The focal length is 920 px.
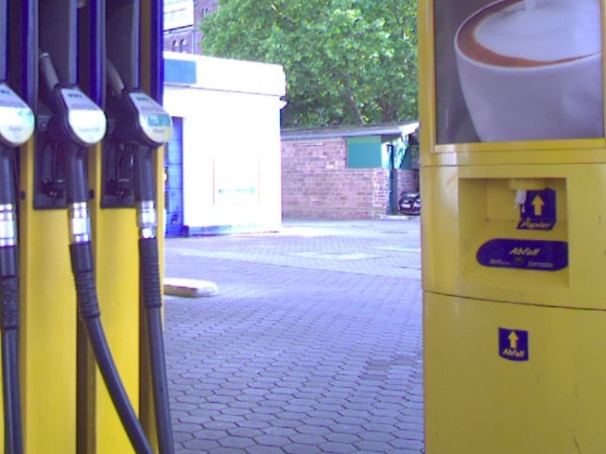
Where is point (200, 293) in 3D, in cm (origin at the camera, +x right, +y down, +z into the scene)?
(-124, 78, 1129)

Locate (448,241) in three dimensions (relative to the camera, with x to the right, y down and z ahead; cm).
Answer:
(56, 5, 396)

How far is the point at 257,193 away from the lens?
83.4ft

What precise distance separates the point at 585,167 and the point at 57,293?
303 inches

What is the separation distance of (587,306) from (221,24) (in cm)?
3107

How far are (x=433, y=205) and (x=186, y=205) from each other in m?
19.8

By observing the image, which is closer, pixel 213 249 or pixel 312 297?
pixel 312 297

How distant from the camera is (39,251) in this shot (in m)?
10.4

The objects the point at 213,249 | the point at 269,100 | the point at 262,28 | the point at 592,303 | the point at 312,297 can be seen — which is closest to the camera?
the point at 312,297

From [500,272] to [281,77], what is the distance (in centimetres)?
1080

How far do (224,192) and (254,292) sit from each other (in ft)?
42.3

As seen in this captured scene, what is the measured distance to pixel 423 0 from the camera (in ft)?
13.1

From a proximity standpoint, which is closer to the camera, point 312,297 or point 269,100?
point 312,297

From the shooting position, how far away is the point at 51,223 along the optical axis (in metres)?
10.3

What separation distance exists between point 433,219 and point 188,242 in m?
17.9

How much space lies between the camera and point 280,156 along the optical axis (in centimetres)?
2612

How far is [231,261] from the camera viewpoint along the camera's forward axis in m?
16.9

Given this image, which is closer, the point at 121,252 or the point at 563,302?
the point at 121,252

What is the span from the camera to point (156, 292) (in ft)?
36.8

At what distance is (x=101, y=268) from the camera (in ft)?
34.2

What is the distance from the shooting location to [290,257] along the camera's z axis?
61.0 feet

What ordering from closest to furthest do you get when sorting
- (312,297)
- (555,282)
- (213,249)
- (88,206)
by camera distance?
(88,206), (312,297), (555,282), (213,249)

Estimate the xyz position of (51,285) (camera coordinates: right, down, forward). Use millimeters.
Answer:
(-2848, 668, 10315)
